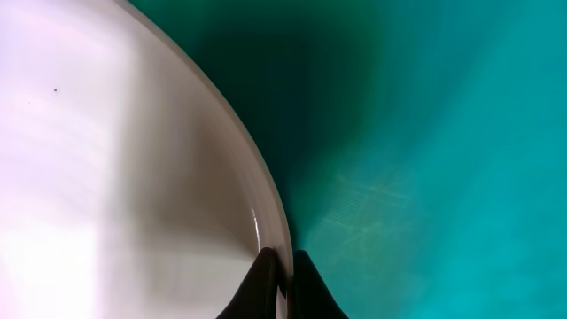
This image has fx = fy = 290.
- Need to know how much deeper the point at x=538, y=299 is than the point at x=407, y=26. Use a full sentence.
- The distance from the camera to the point at x=538, y=299 exceeds that to the point at x=407, y=26 by 1.4 inches.
- Length of the straight line joining the point at x=260, y=269 and the point at x=538, y=299? Use a full sentence.
- The point at x=260, y=269 and the point at x=538, y=299 sit about 4.4 inches from each other.
- How do the point at x=28, y=38 and the point at x=80, y=273 compare, which is closer to the camera? Use a full sentence.
- In the comparison between the point at x=28, y=38 and the point at x=80, y=273, the closer to the camera is the point at x=28, y=38.
- distance camera the point at x=291, y=26
Use a full sentence.
- The distance from the camera to the point at x=291, y=26 is 3.0 inches.
- Depth reading at the point at x=477, y=30? Use a full sentence.
- From where the picture was taken, the point at x=477, y=30 is about 2.9 inches away.
- How far does the camera sit from the point at x=260, y=269? Use a full sentence.
- The depth of the point at x=260, y=269 is 3.0 inches.
- Distance from the point at x=28, y=38 to the point at x=80, y=273? Use a full sentence.
- The distance from the point at x=80, y=273 to the point at x=28, y=38 is 2.9 inches.
